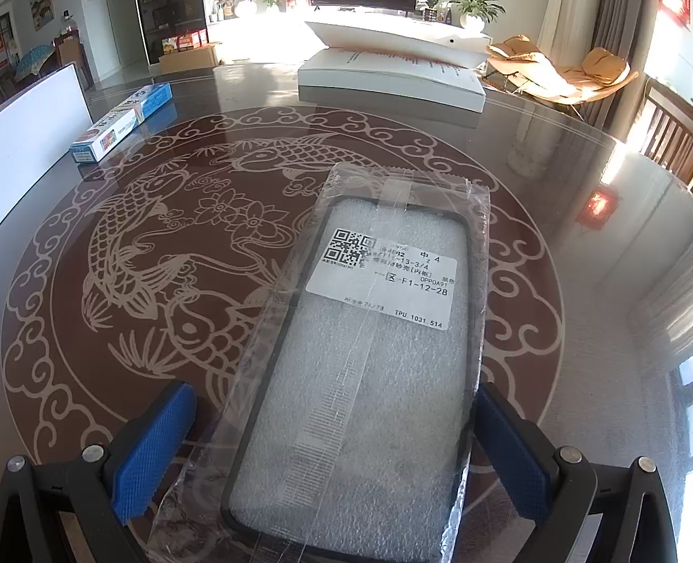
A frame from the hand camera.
Distance between the surface at <196, 379> and the black-rimmed phone case @ <361, 404> please
Report lengths in cm. A rough figure will do. Reply in plain English. It may not be in the frame, in which case answer None.
It's about 6 centimetres.

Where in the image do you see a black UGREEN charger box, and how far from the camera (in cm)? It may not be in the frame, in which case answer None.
None

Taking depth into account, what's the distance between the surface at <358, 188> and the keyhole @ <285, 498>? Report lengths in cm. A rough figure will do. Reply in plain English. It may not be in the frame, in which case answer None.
None

what is distance of the surface at <417, 261> to the camera
Report lengths in cm. A rough figure will do. Reply in plain English.
I'd say 13 centimetres.

Locate a white carton and estimate the distance from the camera (cm). It may not be in the frame, in which case answer None.
<392, 79>, 28 centimetres

The surface at <493, 277> or the surface at <531, 77>: which one is farther away from the camera? Reply in plain English.
Probably the surface at <531, 77>.

Locate the printed label with one point. It may not be in the frame, in which case answer None.
<384, 280>

